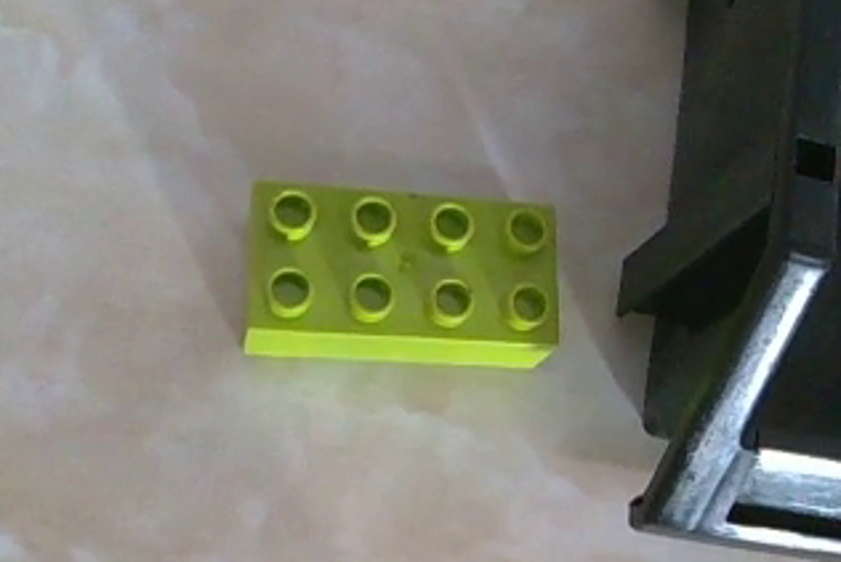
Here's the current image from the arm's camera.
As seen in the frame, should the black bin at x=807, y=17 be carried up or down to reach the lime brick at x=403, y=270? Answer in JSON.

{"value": "down"}

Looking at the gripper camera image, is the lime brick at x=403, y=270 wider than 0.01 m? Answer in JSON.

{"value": true}

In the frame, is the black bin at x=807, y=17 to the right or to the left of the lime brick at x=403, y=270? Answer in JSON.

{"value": "right"}

